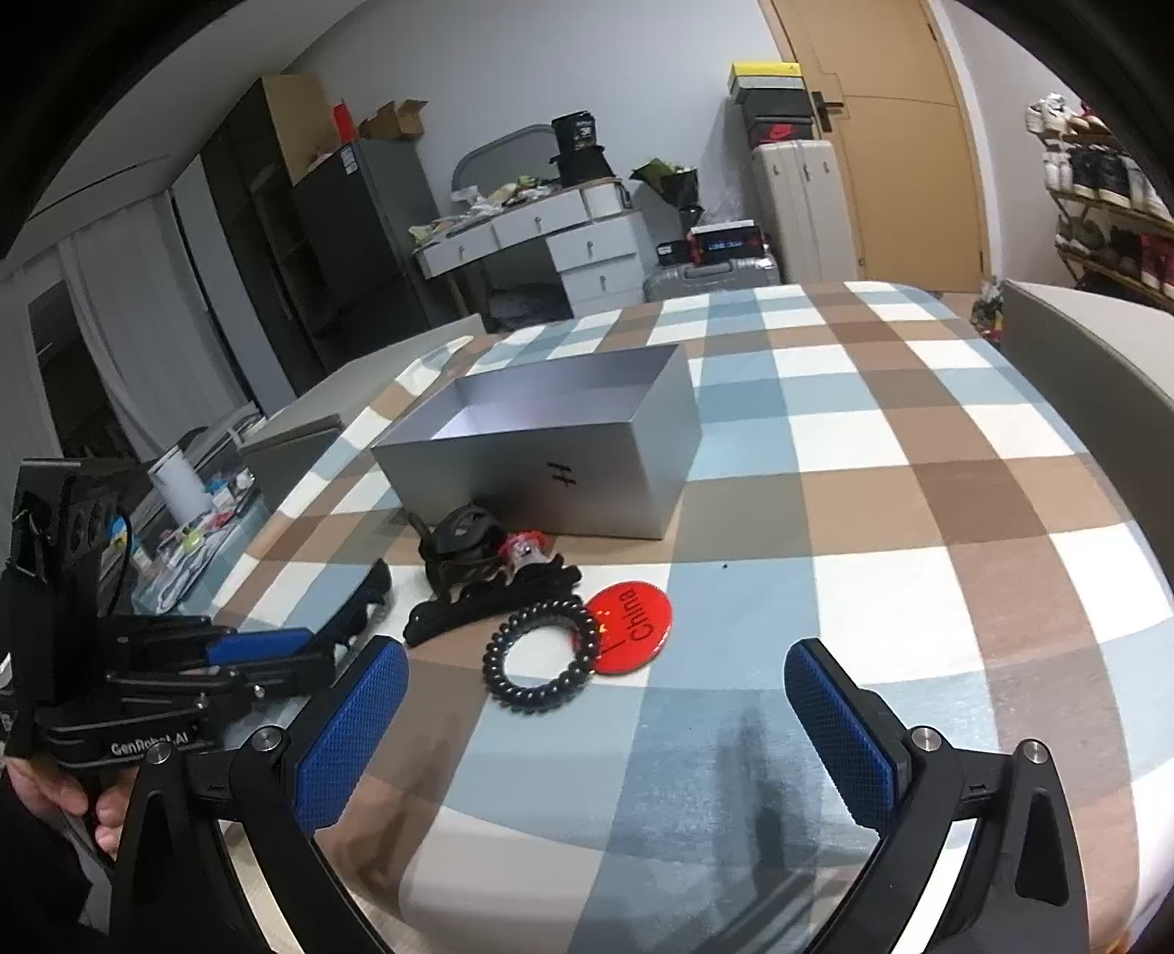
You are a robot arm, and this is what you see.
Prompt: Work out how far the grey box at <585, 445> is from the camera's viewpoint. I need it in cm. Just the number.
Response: 19.5

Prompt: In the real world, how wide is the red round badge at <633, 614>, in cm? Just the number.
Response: 2.8

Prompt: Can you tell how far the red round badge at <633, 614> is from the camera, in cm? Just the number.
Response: 17.5

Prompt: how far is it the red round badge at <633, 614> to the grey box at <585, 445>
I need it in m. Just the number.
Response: 0.075

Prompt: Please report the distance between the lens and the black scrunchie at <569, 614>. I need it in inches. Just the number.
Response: 7.3

